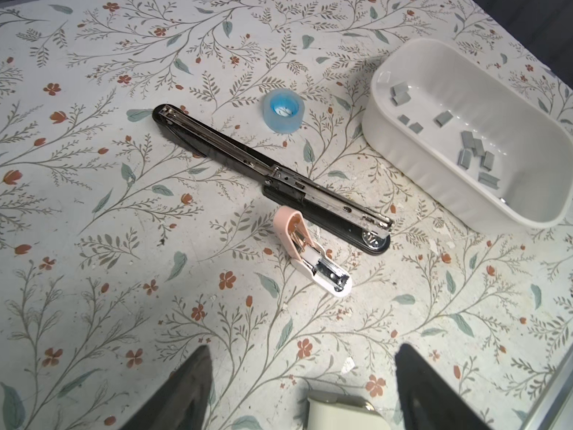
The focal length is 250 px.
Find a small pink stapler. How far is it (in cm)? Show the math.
Position in the image: (311, 262)
Opposite edges: (294, 266), (320, 245)
Apparent span = sqrt((320 - 294)**2 + (266 - 245)**2) = 33 px
Actual span ~ 3.3 cm
Depth = focal length * actual span / apparent span = 250 * 3.3 / 33 = 25.0 cm
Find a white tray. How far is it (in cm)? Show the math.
Position in the image: (535, 166)
Opposite edges: (432, 196), (509, 88)
Apparent span = sqrt((509 - 432)**2 + (196 - 88)**2) = 133 px
Actual span ~ 16.6 cm
Depth = focal length * actual span / apparent span = 250 * 16.6 / 133 = 31.2 cm
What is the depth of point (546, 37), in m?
0.492
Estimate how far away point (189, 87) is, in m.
0.316
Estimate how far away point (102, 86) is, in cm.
29.6
